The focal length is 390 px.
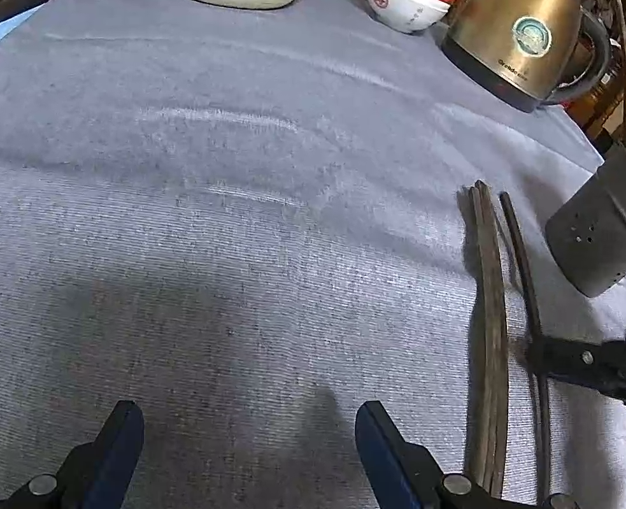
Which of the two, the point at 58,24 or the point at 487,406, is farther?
the point at 58,24

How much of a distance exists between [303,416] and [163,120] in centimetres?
17.3

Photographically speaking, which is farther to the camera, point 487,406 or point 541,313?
point 541,313

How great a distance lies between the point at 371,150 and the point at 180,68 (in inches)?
5.59

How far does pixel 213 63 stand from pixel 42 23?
17.9 centimetres

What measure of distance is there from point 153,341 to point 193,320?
1.8 centimetres

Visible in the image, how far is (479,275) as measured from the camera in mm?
212

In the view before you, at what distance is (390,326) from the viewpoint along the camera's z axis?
0.170 m

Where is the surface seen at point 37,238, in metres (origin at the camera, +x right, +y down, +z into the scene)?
(-0.116, -0.010, 0.137)

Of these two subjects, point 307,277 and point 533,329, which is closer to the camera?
point 307,277

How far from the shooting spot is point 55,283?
12.9cm

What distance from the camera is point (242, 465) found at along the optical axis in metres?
0.117

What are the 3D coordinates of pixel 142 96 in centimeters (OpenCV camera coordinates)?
(-10.0, -10.1, 21.2)

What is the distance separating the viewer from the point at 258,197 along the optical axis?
0.617 feet

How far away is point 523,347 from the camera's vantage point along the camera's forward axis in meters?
0.194

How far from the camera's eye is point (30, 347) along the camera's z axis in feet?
0.368

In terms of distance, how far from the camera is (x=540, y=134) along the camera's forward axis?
0.422 m
